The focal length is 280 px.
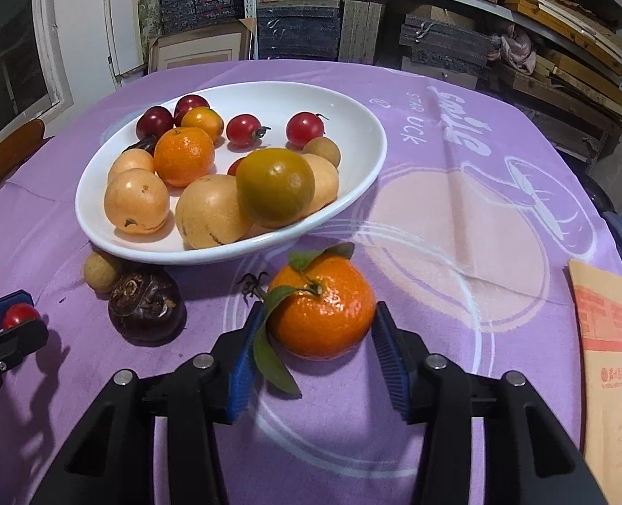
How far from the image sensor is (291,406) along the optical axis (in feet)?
0.360

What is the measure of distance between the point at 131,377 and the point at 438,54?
4.293ft

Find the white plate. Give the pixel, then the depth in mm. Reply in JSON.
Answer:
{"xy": [355, 124], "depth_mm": 218}

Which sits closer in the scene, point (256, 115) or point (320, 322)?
point (320, 322)

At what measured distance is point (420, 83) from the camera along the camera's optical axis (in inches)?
16.32

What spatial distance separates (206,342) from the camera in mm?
128

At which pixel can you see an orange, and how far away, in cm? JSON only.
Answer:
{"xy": [323, 309], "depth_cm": 9.5}

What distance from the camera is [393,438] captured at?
0.324 ft

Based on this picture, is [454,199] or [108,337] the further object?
[454,199]

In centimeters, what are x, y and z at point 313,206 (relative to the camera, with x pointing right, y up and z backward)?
(0.1, 2.5, -15.0)

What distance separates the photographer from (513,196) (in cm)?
20.8

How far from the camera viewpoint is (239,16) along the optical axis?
37.26 inches

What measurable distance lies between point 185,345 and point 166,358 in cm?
1.3

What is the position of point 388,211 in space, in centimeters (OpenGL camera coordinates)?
(5.5, 2.9, -18.8)

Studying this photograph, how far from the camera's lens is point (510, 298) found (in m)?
0.141

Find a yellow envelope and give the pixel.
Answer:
(616, 363)

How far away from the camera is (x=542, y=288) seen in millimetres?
145

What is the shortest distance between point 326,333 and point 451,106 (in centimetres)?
42.0

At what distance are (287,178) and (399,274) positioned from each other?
84mm
